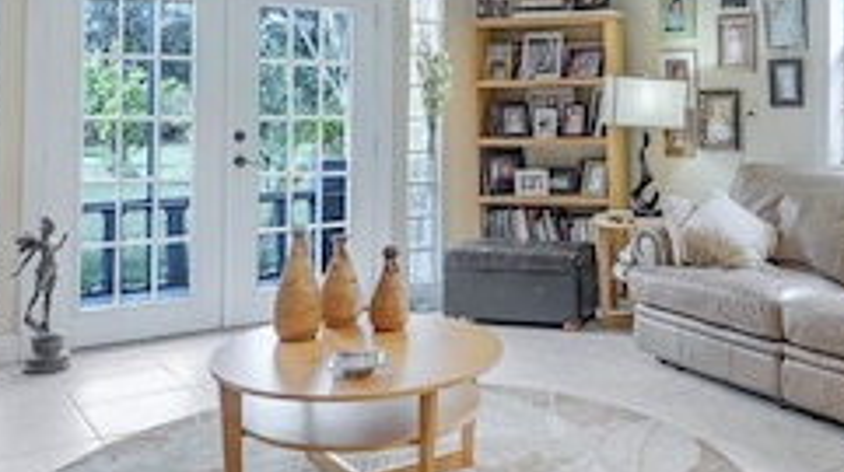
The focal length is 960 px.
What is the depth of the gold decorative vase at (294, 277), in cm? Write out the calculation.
Endpoints: (297, 226), (297, 343)
Real span ~ 37.6 cm
Apparent span = 343 - 226 = 117 px
Depth = focal length * real span / apparent span = 960 * 37.6 / 117 = 308.5 cm
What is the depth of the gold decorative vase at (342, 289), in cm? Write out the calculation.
Endpoints: (344, 236), (342, 331)
Real span ~ 32.1 cm
Apparent span = sqrt((344 - 342)**2 + (331 - 236)**2) = 95 px
Depth = focal length * real span / apparent span = 960 * 32.1 / 95 = 324.4 cm
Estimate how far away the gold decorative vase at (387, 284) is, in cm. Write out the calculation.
Endpoints: (388, 244), (388, 334)
Real span ~ 30.0 cm
Apparent span = 334 - 244 = 90 px
Depth = focal length * real span / apparent span = 960 * 30.0 / 90 = 320.0 cm
